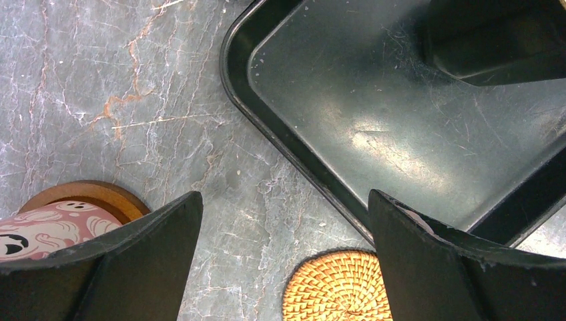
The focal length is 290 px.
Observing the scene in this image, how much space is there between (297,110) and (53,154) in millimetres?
183

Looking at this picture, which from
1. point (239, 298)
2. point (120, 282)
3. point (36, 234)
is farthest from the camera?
point (239, 298)

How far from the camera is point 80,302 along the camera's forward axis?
6.2 centimetres

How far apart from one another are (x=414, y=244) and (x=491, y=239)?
16.0 cm

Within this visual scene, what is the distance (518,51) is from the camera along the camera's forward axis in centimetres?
12.6

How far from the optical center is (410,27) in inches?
8.03

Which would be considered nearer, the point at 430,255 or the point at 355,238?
the point at 430,255

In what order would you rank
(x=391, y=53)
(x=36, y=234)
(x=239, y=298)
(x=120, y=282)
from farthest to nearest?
(x=239, y=298) > (x=391, y=53) > (x=36, y=234) > (x=120, y=282)

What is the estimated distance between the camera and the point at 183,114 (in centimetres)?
20.9

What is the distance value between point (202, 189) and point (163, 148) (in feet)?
0.14

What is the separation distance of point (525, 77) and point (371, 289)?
0.558ft

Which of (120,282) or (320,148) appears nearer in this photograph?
(120,282)

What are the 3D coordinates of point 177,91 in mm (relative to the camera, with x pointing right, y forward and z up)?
(-79, 207, 50)

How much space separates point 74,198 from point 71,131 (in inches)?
1.96

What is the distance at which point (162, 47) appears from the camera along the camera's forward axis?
0.20 m

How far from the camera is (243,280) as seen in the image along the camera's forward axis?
225 mm

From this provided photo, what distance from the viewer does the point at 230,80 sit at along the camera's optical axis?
185mm

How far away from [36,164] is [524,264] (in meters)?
0.28

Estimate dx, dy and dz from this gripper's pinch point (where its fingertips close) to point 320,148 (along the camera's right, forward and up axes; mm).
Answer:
(26, 64, 28)

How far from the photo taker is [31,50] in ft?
0.67

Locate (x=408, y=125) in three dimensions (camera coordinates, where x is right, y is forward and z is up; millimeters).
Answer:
(89, 212, 26)

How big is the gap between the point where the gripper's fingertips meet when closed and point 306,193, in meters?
0.07

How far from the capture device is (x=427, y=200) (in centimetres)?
21.9

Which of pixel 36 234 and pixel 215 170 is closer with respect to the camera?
pixel 36 234

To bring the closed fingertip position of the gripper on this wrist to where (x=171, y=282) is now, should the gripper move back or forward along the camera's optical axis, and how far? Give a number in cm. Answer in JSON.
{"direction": "back", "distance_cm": 4.0}

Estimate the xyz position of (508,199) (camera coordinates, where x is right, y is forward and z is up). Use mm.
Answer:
(169, 218, -29)

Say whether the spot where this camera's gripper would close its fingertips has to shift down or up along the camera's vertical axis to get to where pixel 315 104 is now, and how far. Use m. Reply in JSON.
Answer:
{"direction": "up", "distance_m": 0.060}
